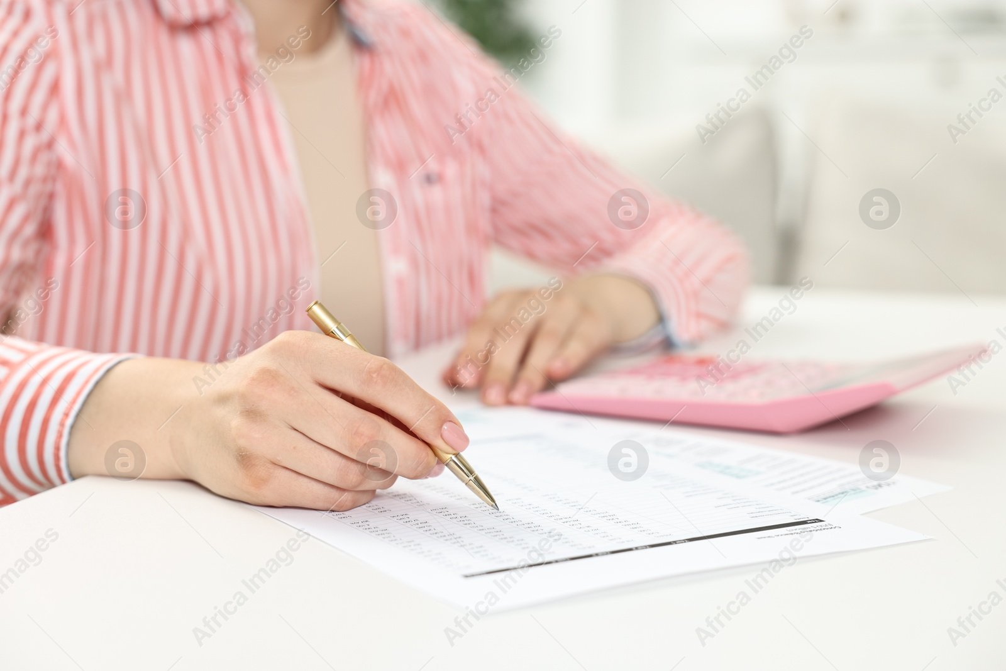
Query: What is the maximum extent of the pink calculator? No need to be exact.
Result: About 23 cm.
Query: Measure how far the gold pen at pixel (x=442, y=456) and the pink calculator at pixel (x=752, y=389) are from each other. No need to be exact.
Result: About 20 cm.
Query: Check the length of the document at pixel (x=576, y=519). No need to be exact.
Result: About 26 cm.
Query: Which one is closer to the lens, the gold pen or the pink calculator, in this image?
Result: The gold pen.
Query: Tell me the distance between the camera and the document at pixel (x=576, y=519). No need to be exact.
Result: About 53 cm.
